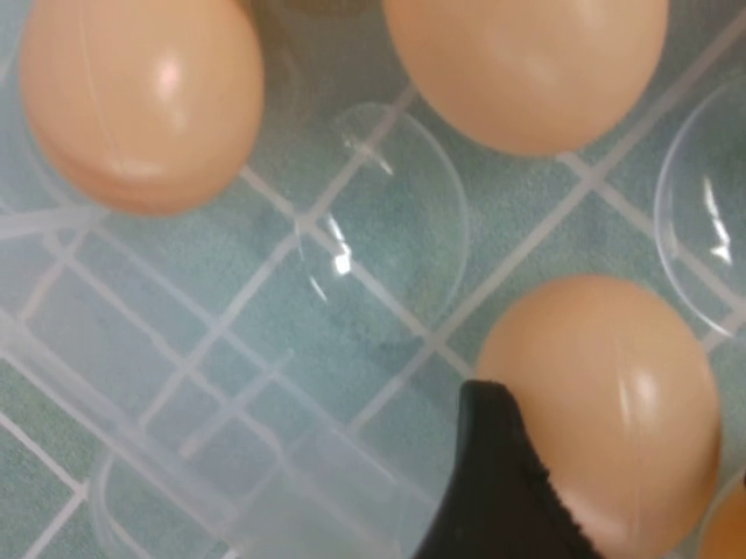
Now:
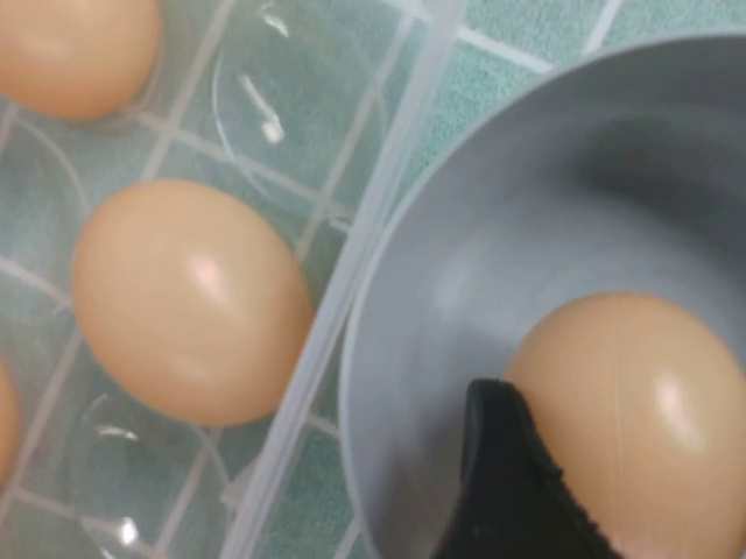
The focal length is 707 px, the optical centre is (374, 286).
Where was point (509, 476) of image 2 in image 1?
on the gripper
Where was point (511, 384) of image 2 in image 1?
on the gripper
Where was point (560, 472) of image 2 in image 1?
on the gripper
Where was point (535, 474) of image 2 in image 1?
on the gripper
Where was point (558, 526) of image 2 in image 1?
on the gripper
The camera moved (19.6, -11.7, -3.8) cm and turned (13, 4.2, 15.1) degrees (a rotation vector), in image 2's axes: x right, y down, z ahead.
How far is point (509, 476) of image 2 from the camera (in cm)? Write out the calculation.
Match in image 1: it moves with the camera, so can't triangulate
Estimated depth ≈ 8.2 cm
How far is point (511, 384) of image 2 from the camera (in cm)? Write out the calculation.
Match in image 1: it moves with the camera, so can't triangulate
Estimated depth ≈ 11.5 cm
